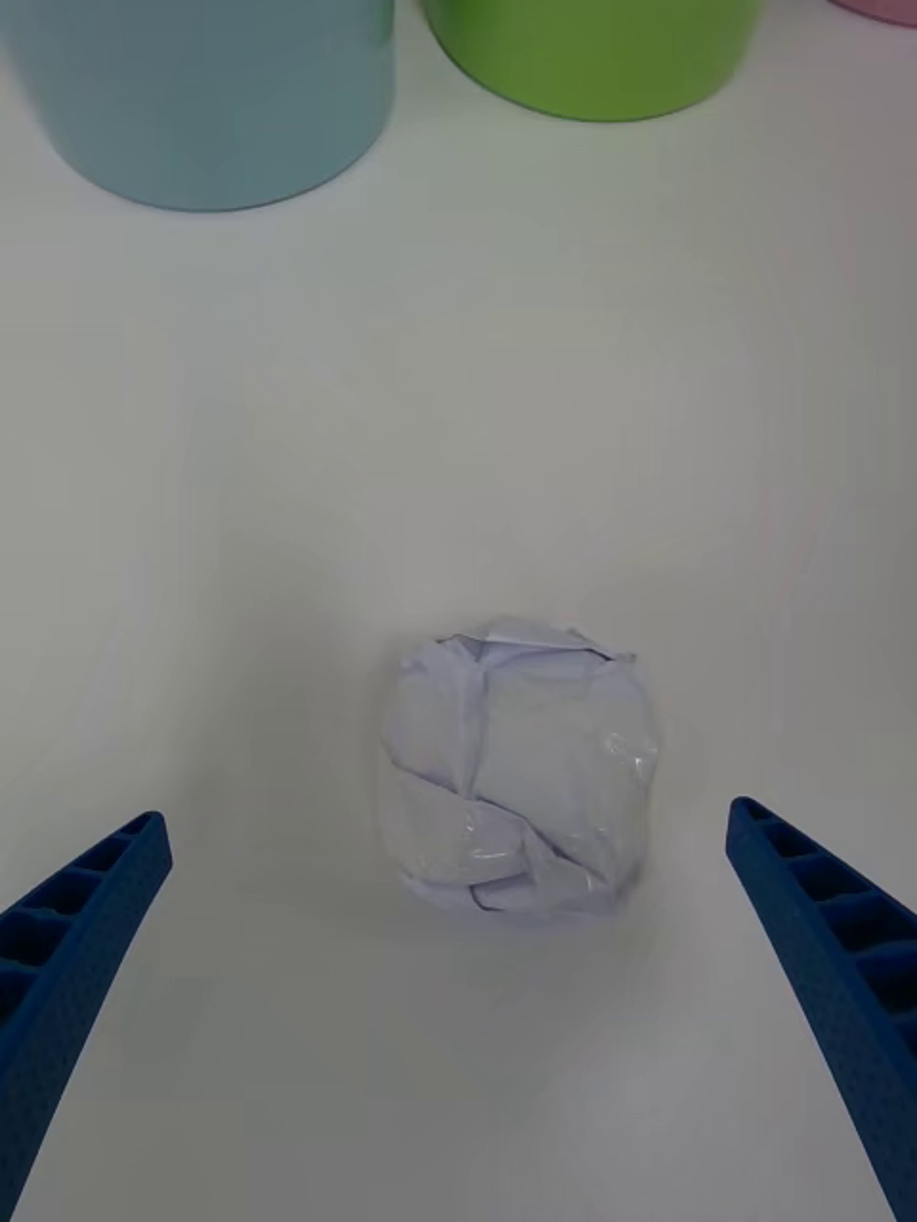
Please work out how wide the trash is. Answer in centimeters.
6.5 centimeters
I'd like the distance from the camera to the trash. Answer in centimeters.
16.6 centimeters
